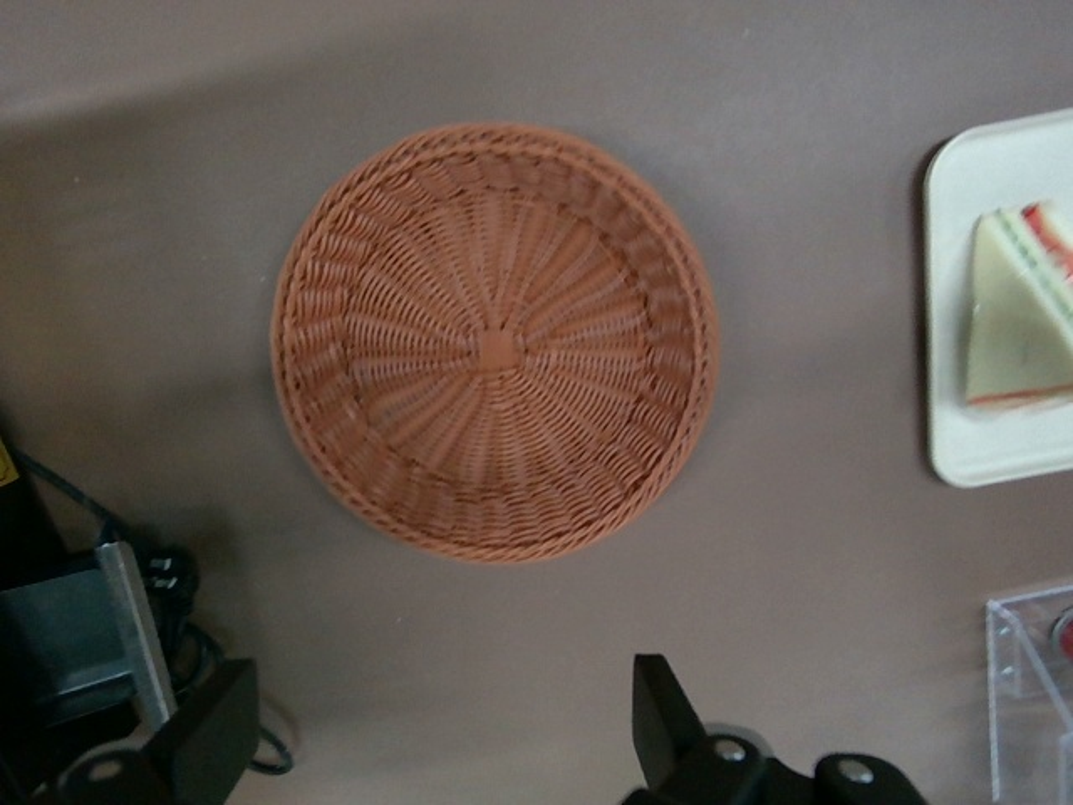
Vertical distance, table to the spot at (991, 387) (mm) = 18
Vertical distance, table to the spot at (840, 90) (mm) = 0
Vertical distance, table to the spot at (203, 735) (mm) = 381
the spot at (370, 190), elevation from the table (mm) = 50
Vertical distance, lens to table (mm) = 475
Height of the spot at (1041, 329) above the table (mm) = 29
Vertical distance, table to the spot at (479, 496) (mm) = 16
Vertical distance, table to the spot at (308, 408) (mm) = 47
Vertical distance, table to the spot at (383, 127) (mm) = 0
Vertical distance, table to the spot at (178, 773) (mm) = 391
